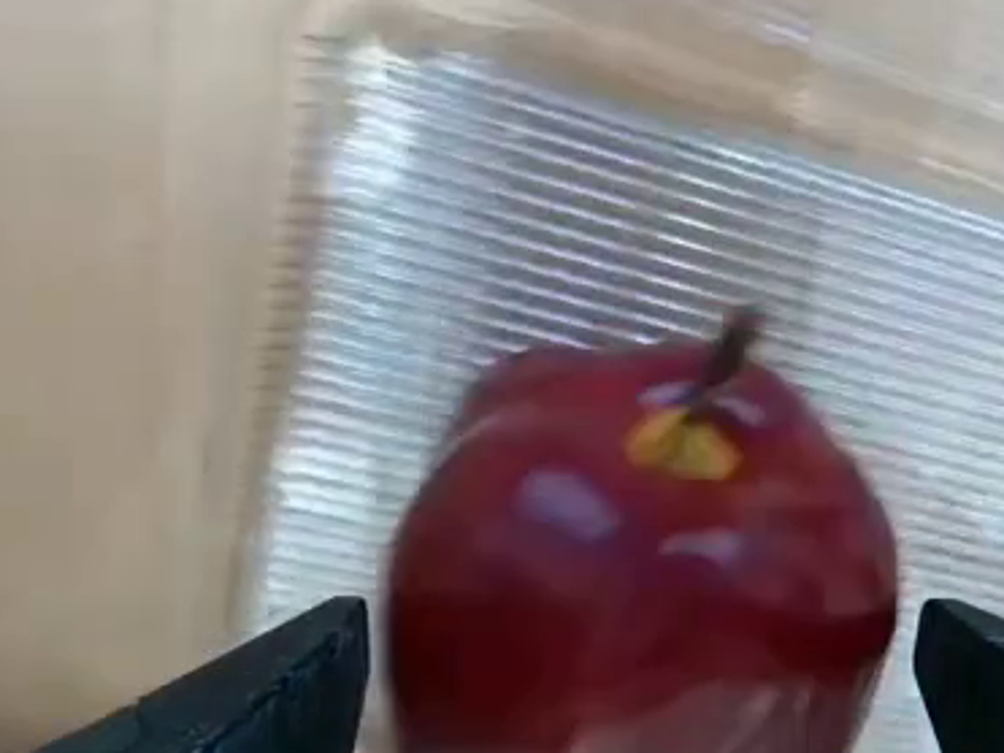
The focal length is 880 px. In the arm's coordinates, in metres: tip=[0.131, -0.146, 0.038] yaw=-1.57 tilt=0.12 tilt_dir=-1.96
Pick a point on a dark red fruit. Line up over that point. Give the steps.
Dark red fruit: pixel (637, 632)
Spot straight below the gripper: (638, 630)
Gap right in the picture ~ -0.001 m
Gap up in the picture ~ 0.004 m
Picture right, in the arm's axes = (cos(yaw), sin(yaw)) = (cos(-1.57), sin(-1.57)) = (0.001, -1.000)
Picture up, in the arm's axes = (-sin(yaw), cos(yaw)) = (1.000, 0.001)
Move = gap right * picture right + gap up * picture up = -0.001 * (0.001, -1.000) + 0.004 * (1.000, 0.001) = (0.004, 0.001) m
New position = tip + move = (0.131, -0.146) + (0.004, 0.001) = (0.135, -0.145) m
Distance to move = sqrt(0.004**2 + 0.001**2) = 0.004 m
Lined up already (within 0.02 m)? 0.004 < 0.02, so yes
